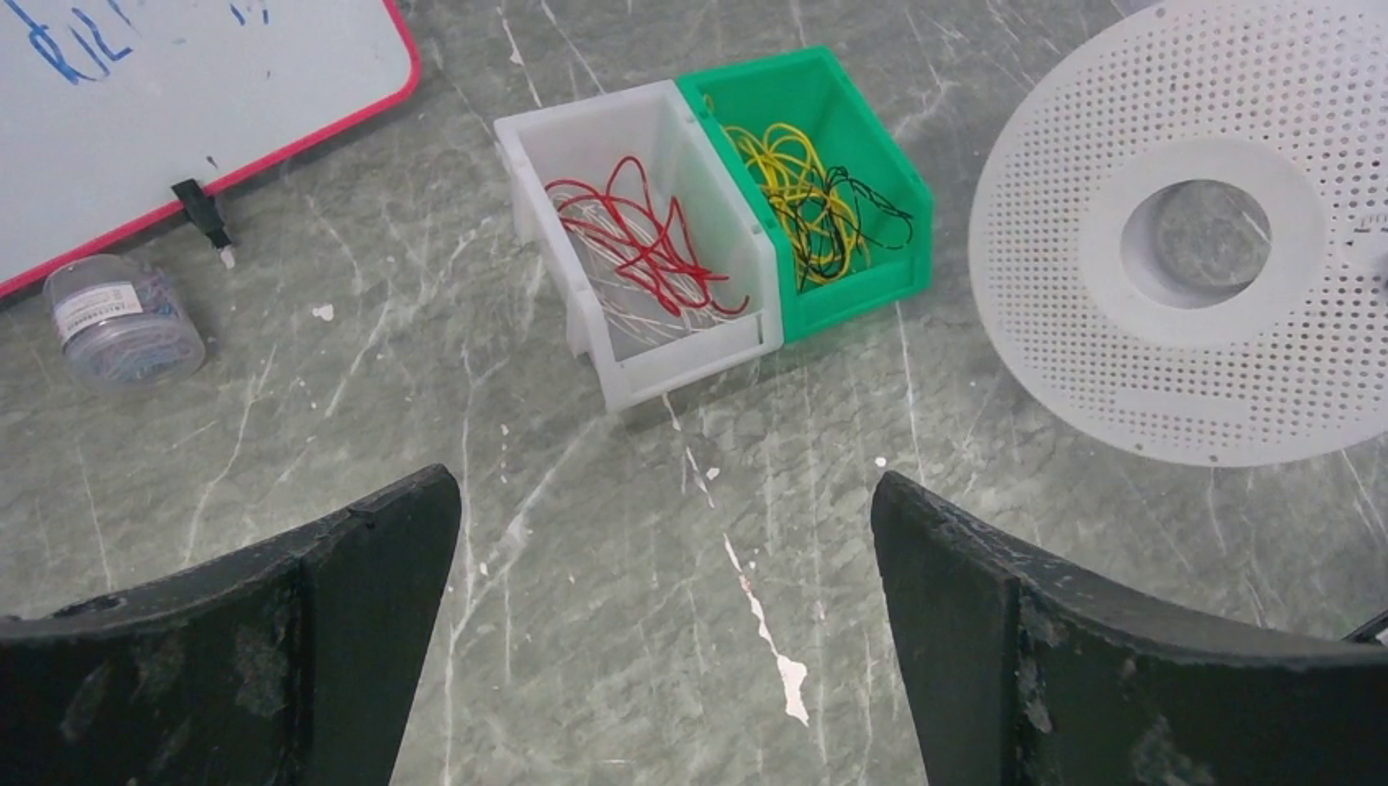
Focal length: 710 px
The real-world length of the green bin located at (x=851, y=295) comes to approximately 0.19 meters.
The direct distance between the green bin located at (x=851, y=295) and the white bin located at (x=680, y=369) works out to 0.13 meters.
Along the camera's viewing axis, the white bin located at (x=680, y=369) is 0.42 meters out.
